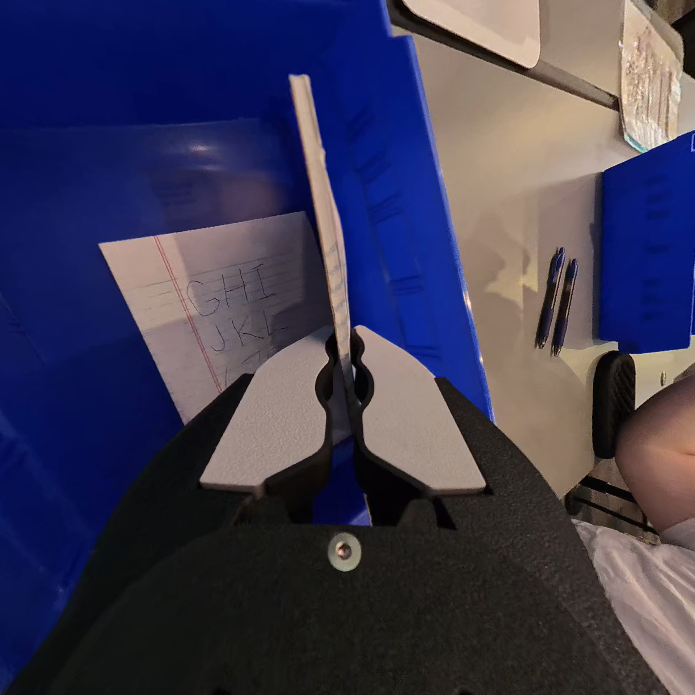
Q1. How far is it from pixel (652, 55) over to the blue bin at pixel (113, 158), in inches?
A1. About 34 inches, straight-line.

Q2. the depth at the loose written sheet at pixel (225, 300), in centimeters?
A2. 19 centimeters or so.

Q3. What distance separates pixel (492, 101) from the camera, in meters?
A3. 0.31 meters from the camera.

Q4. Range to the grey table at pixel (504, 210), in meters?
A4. Approximately 0.34 meters.

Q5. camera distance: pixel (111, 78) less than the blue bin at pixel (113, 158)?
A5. Yep.

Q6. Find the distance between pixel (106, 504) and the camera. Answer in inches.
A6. Depth: 6 inches.

